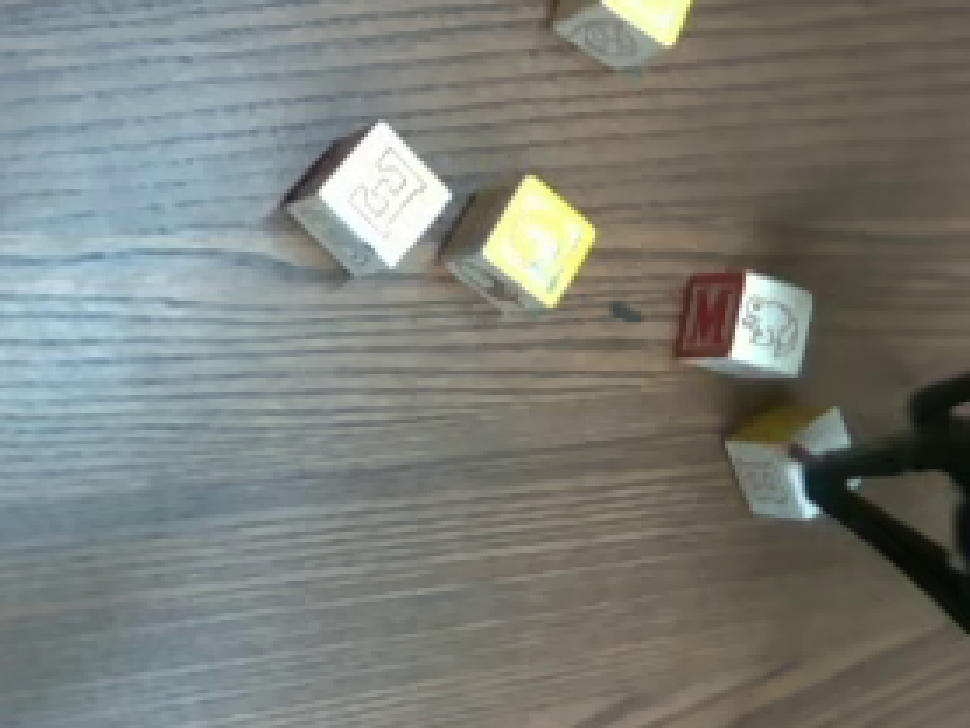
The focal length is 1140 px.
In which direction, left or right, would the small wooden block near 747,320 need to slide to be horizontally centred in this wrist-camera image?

Left

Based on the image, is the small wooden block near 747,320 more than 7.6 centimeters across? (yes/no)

No

